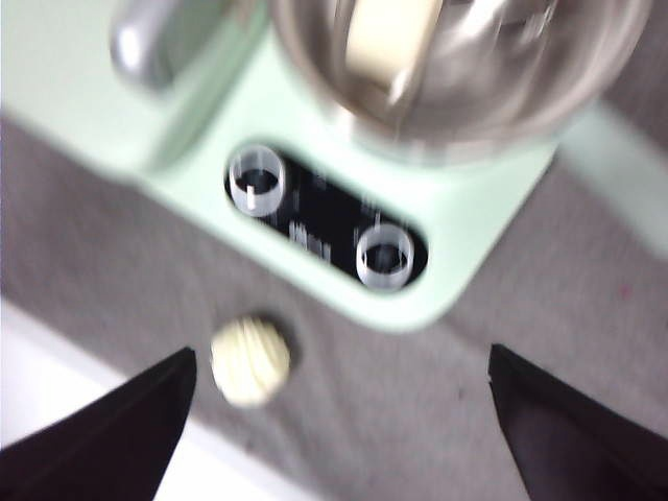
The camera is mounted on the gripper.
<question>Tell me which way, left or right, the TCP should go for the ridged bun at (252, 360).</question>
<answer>left</answer>
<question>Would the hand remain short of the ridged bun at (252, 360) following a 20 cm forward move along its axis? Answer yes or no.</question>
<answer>no</answer>
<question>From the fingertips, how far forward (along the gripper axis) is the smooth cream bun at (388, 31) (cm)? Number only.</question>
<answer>13.1</answer>
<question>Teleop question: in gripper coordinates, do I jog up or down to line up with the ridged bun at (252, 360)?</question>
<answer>down</answer>
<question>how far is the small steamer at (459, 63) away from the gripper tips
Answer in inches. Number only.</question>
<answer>6.9</answer>
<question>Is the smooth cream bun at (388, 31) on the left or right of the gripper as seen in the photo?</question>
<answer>right</answer>
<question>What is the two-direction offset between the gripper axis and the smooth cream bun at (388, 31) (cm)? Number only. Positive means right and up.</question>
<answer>[2.0, 8.6]</answer>
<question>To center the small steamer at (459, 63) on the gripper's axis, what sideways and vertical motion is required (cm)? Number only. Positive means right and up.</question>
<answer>[5.8, 7.3]</answer>
